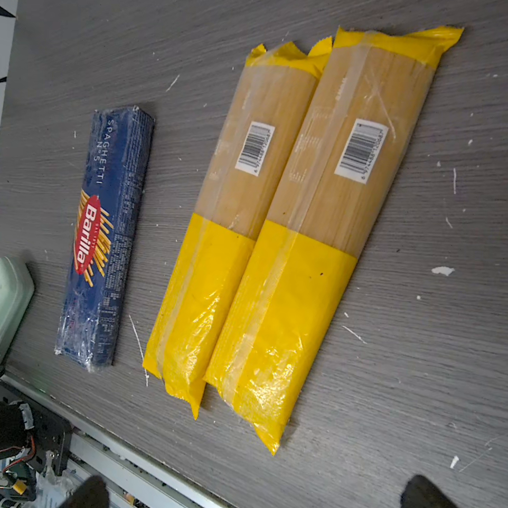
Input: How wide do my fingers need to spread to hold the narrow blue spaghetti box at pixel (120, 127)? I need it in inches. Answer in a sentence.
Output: To grasp the narrow blue spaghetti box at pixel (120, 127), the gripper must open about 2.7 in.
